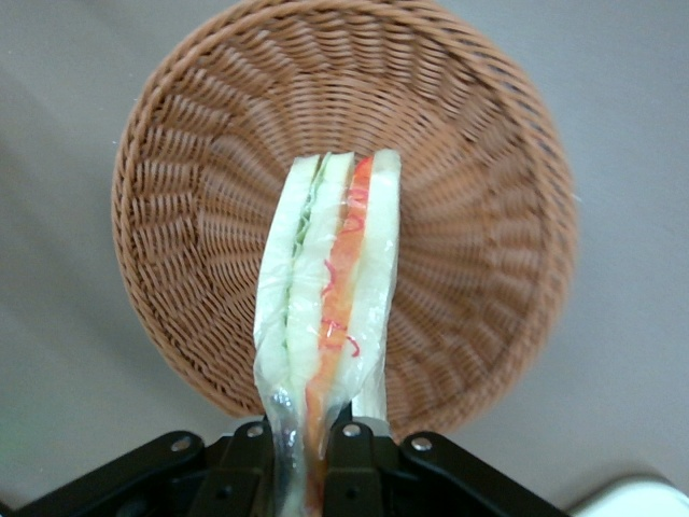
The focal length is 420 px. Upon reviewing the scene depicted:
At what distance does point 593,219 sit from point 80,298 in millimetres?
418

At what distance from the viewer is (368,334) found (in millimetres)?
132

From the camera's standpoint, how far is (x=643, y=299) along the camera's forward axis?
28.5 cm

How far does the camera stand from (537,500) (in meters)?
0.089

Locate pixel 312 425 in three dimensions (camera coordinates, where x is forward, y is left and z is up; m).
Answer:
(0.120, 0.010, -0.046)

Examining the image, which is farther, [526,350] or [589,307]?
[589,307]

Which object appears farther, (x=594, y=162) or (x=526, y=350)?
(x=594, y=162)

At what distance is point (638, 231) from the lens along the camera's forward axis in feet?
0.901

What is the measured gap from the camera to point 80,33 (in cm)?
30.9

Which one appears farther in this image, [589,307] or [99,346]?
[99,346]

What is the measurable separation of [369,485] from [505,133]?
0.207m

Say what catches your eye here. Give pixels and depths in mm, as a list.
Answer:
- basket (183, 215): 313 mm
- wrapped sandwich (328, 291): 139 mm

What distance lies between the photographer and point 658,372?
11.61 inches

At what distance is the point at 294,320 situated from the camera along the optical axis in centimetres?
13.4

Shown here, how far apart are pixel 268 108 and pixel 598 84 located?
213 mm

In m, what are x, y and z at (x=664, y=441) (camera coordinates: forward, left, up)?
(0.306, -0.234, -0.130)

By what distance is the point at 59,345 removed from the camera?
1.270ft

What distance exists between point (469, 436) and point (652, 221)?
8.07 inches
